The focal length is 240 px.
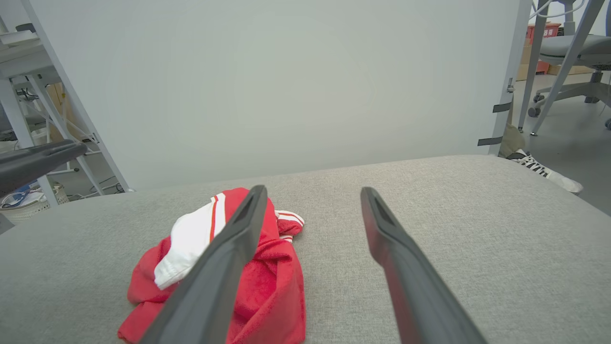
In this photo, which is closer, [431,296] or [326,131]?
[431,296]

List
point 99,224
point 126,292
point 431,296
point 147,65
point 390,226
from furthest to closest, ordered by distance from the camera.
1. point 147,65
2. point 99,224
3. point 126,292
4. point 390,226
5. point 431,296

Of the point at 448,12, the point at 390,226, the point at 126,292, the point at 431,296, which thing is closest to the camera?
the point at 431,296

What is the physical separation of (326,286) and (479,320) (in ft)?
0.425

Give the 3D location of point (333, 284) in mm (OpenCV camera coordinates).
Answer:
(28, 112, 230)

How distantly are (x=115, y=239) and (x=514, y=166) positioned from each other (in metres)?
0.662

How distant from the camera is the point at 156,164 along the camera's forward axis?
749 millimetres

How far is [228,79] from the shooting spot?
0.601 metres

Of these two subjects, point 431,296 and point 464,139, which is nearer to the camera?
point 431,296

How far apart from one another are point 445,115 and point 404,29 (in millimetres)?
244

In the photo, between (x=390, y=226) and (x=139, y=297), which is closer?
(x=390, y=226)

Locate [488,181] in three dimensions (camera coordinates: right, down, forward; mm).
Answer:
(280, 17, 350)

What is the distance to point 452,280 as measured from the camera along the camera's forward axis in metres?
0.215

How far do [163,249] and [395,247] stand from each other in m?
0.253

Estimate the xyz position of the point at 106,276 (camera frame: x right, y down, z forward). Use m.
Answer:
(-0.246, 0.131, 0.279)

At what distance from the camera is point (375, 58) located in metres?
0.553

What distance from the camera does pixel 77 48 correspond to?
0.586 meters

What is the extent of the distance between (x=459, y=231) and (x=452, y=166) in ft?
0.588

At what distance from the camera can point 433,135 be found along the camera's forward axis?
2.088ft

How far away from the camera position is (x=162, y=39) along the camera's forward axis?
1.848 ft

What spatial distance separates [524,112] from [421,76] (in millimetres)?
1332

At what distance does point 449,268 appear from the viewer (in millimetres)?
227

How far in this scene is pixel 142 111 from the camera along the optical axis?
0.663 metres
